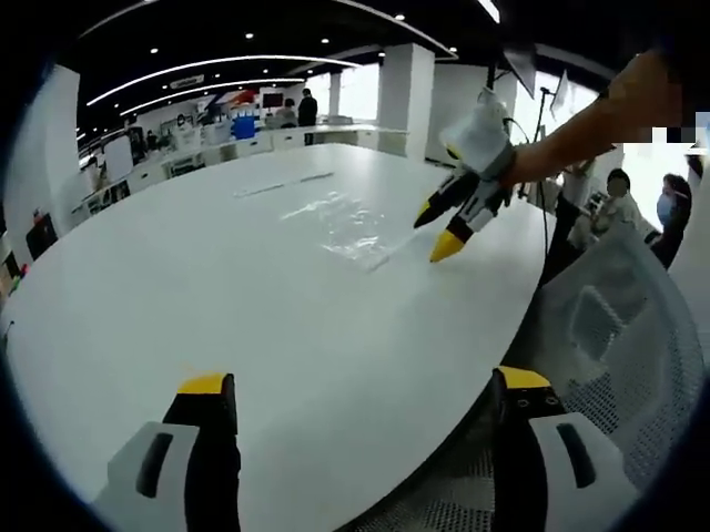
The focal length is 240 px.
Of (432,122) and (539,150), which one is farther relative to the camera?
(432,122)

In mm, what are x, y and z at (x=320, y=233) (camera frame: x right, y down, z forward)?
(-63, -51, 356)

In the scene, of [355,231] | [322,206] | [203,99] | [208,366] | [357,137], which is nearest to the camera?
[208,366]

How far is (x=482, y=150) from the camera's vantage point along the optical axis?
0.21 m

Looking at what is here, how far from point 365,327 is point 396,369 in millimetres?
52

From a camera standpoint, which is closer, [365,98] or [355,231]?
[355,231]

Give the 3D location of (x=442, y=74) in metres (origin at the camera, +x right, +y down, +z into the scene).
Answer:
(1.645, -3.893, 3.372)

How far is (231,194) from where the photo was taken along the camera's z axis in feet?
1.66

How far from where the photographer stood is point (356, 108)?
4737 mm

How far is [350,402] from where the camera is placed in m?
0.15

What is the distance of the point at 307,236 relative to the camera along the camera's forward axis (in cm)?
34.7

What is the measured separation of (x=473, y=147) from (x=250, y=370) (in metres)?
0.31

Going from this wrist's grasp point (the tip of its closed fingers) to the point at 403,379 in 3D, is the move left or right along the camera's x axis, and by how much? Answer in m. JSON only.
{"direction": "right", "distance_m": 0.037}

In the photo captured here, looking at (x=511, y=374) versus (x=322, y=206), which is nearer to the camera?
(x=511, y=374)

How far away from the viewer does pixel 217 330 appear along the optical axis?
196mm

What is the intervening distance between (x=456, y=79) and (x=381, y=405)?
522.3 cm

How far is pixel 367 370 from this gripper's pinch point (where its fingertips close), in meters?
0.07

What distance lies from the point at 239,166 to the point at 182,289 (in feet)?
2.40

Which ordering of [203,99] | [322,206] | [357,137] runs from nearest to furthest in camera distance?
[322,206], [357,137], [203,99]

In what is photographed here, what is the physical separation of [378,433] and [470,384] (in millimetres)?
89

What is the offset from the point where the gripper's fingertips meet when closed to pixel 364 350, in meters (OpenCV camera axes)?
(0.005, 0.023, 0.071)

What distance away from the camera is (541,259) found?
1.106 feet

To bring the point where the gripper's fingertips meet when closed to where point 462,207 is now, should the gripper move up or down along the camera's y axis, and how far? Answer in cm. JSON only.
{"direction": "up", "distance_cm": 12.5}

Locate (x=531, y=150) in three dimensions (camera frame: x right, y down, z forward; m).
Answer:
(0.206, -0.140, 0.201)

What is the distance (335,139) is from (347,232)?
127.28 inches

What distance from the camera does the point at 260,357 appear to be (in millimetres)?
180

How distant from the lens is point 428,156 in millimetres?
4457
